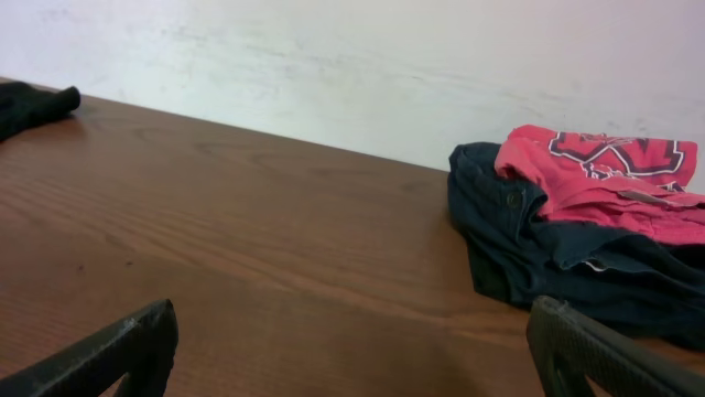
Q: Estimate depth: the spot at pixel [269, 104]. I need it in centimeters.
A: 62.1cm
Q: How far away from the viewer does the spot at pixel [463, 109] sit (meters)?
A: 0.562m
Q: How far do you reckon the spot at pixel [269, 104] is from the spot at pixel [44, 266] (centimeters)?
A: 40.2cm
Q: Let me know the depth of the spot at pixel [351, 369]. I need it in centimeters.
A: 27.2cm
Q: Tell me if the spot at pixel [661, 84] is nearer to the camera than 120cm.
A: yes
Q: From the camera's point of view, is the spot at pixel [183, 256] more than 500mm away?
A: no
